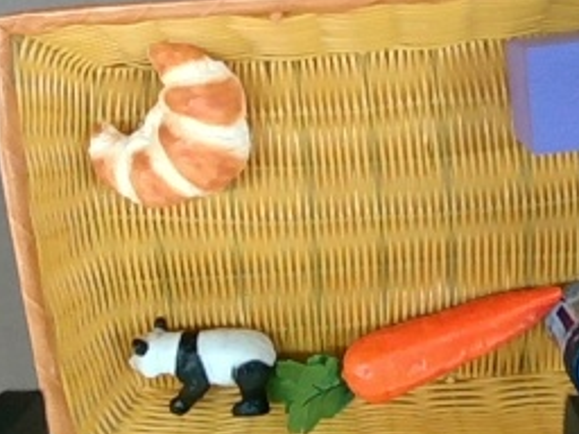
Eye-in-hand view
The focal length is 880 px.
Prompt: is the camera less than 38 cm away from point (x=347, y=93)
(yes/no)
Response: no

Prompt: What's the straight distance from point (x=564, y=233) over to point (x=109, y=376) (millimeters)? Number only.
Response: 300

